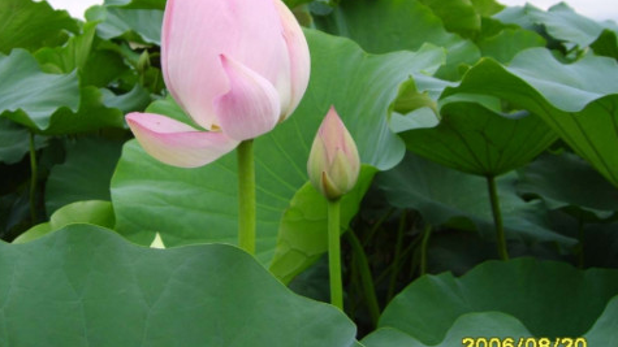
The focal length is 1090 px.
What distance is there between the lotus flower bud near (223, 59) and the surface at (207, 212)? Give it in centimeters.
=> Approximately 39.4cm
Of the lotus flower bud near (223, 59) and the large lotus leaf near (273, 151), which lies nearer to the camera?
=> The lotus flower bud
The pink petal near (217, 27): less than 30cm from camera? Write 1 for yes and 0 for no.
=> 0
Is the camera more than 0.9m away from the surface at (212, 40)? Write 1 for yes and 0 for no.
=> 0
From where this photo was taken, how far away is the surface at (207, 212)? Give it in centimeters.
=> Approximately 100.9cm
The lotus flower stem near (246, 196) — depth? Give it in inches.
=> Approximately 26.8in
